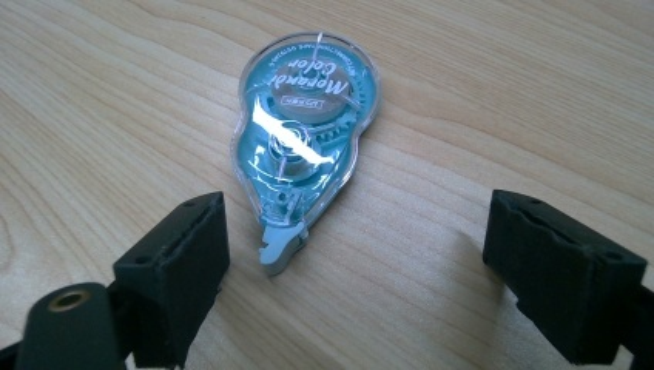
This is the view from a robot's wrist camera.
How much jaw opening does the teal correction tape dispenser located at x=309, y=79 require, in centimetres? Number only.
4
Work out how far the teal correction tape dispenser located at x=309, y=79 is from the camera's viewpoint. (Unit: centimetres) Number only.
12
